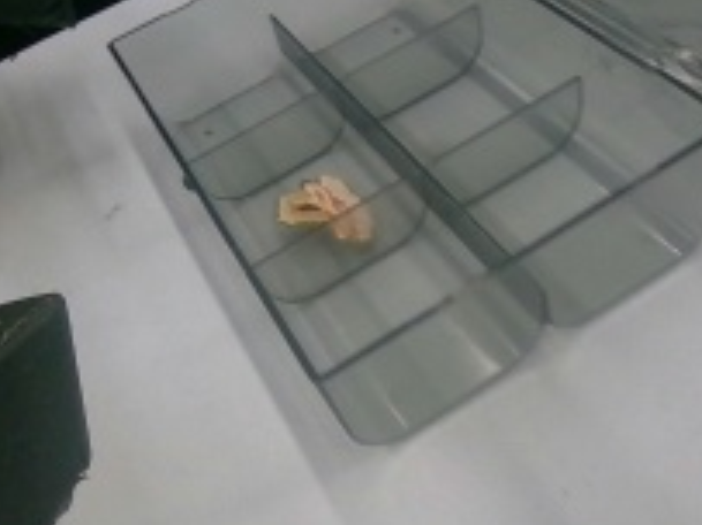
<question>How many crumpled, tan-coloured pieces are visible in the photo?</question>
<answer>There is one crumpled, tan-coloured piece visible.</answer>
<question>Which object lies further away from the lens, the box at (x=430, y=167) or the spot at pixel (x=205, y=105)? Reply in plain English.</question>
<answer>The spot at pixel (x=205, y=105), by depth.</answer>
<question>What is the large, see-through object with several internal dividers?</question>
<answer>It is a transparent plastic storage box with compartments.</answer>
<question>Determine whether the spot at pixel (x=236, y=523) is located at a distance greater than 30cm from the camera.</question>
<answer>No.</answer>
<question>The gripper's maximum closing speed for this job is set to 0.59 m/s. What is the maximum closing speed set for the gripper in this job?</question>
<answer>0.59 m/s</answer>
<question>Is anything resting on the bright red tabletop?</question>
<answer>The tabletop is not bright red; it is whitish, and a transparent object rests on it.</answer>
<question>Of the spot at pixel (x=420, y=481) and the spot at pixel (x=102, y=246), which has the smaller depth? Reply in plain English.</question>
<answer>Pretty sure it's the spot at pixel (x=420, y=481).</answer>
